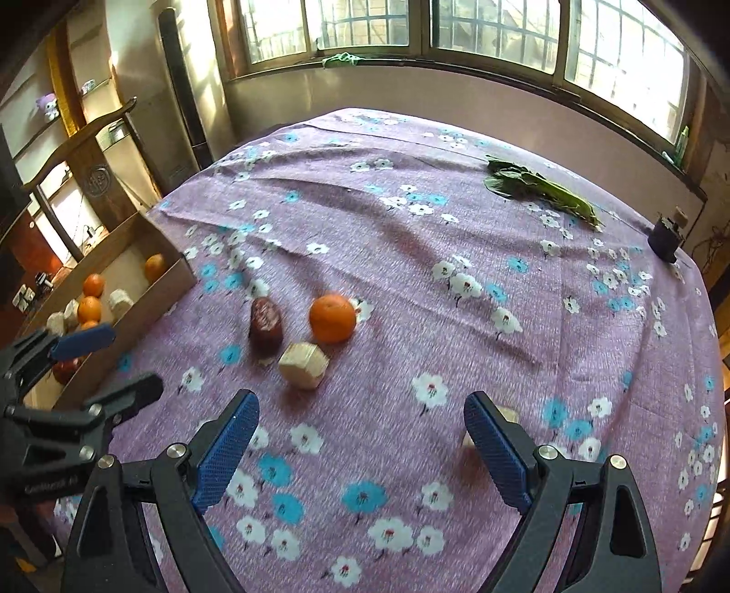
**Tell me the distance from the viewpoint to point <419, 130>. Report lengths in centimetres. Answer in JSON.**
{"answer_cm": 45.2}

**Next: depth of the green leafy vegetable near <543, 189> minus depth of the cardboard box near <151, 297>. Report lengths in centimetres. Answer in JSON.**
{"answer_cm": 9.3}

**Could you estimate how far the pale peeled chunk near <304, 365> is from the camera? Report lengths in centimetres. Answer in JSON.**
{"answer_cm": 16.4}

**From where this photo was taken, how far away is point <396, 75>? Report lengths in centimetres. Answer in JSON.**
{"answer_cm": 87.8}

**Compare the depth of point <305, 281> and the dark red date near <266, 324>; which is closer to the camera? Answer in JSON.**
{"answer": "dark red date near <266, 324>"}

